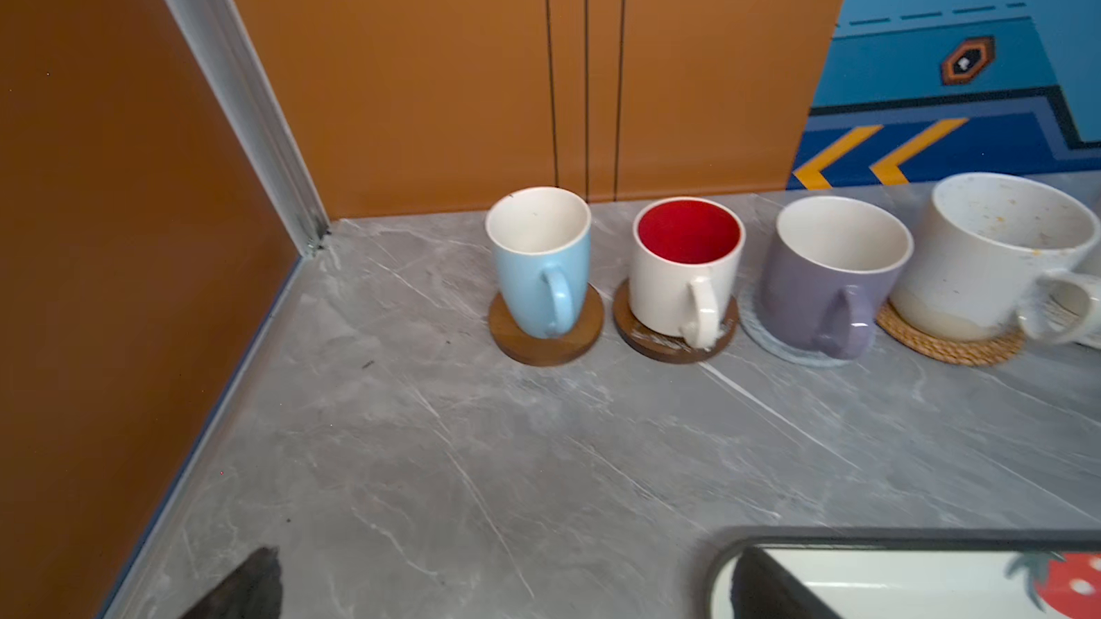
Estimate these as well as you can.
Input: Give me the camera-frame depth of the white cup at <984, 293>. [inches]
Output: Approx. 13.0 in.
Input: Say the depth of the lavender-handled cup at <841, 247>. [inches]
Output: Approx. 14.9 in.
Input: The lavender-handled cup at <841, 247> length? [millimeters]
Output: Approx. 118 mm.
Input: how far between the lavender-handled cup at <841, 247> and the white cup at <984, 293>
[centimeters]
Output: Approx. 9.1 cm.
